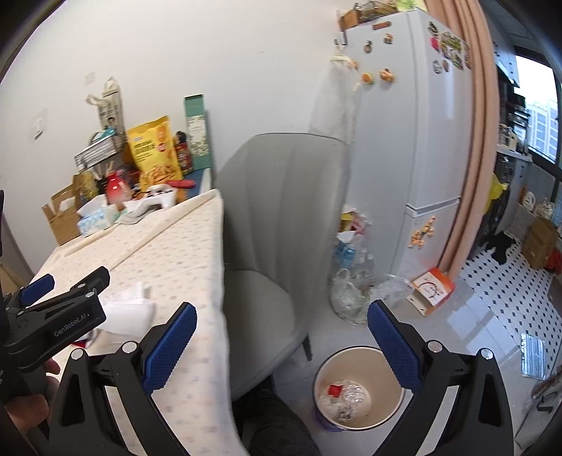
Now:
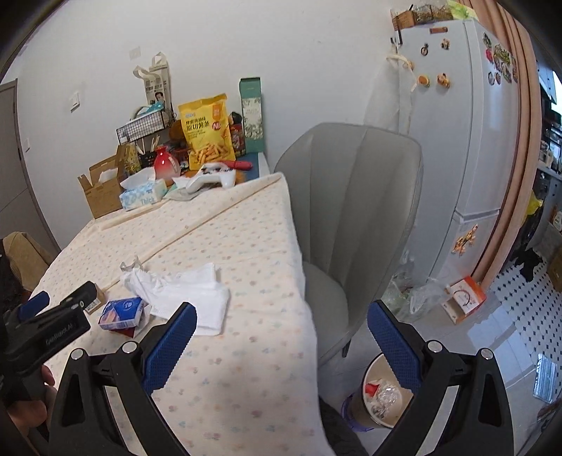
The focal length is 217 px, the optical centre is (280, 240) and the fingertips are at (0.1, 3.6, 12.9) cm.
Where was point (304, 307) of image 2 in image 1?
[216, 317]
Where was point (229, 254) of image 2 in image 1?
[160, 272]
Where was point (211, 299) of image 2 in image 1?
[137, 313]
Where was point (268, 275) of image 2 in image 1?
[187, 290]
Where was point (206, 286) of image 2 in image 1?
[135, 302]
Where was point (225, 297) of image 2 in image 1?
[149, 311]
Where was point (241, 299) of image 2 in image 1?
[164, 312]
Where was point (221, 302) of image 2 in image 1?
[144, 315]
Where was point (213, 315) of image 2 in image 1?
[138, 327]
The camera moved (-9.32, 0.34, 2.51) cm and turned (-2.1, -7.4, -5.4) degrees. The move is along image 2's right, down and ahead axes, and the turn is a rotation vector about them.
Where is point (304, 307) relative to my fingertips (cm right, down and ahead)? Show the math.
In image 1: (216, 317)
Lens distortion: too large to triangulate
Depth ≈ 26.7 cm
Right of the camera ≈ 3.1 cm
Down from the camera ≈ 8.6 cm
Offset = (right, down, depth) − fingertips = (3.1, 8.6, 26.7) − (0.1, 3.6, 12.9) = (3.0, 5.0, 13.8) cm
Between the fingers? no
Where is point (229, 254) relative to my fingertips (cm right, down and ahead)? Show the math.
In image 1: (160, 272)
Lens distortion: too large to triangulate
Depth ≈ 34.9 cm
Right of the camera ≈ -8.4 cm
Down from the camera ≈ 2.3 cm
Offset = (right, down, depth) − fingertips = (-8.4, 2.3, 34.9) − (0.1, 3.6, 12.9) = (-8.5, -1.3, 22.0) cm
Between the fingers? no
